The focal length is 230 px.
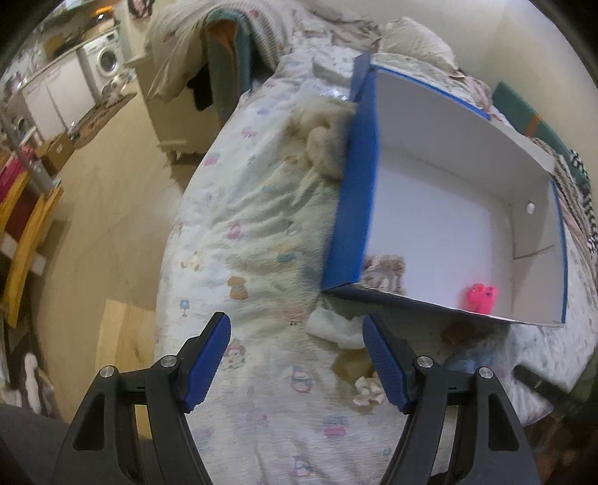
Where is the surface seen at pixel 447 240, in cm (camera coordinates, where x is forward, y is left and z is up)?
(26.7, -20.7, 1.8)

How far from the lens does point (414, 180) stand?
284 millimetres

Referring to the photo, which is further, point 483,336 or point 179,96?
point 179,96

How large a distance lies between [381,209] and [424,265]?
0.09 meters

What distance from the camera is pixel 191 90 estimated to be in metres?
0.56

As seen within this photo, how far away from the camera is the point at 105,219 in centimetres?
81.9

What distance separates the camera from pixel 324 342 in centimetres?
21.5

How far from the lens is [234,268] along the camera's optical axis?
0.784 feet

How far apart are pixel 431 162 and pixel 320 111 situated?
182mm

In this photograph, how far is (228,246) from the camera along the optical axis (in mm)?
249

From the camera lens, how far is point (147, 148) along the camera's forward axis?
39.96 inches

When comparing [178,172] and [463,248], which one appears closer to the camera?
[463,248]

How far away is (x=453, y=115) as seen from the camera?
192mm

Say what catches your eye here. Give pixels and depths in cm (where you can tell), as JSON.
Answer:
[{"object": "cardboard box", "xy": [441, 209], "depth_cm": 27.7}, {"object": "washing machine", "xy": [107, 60]}, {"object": "fluffy cream plush", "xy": [321, 138], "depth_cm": 27.2}, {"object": "white crumpled cloth", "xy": [336, 328], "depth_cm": 19.7}, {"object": "bed", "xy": [262, 239], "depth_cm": 25.9}, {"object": "bright pink soft toy", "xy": [481, 297], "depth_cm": 22.5}]

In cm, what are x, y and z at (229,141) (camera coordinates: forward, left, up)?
(30.8, 10.1, 16.9)

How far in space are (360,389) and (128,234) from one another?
1018 millimetres

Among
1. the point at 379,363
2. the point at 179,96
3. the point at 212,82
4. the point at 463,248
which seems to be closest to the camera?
the point at 379,363

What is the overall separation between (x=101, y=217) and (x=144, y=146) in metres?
0.50
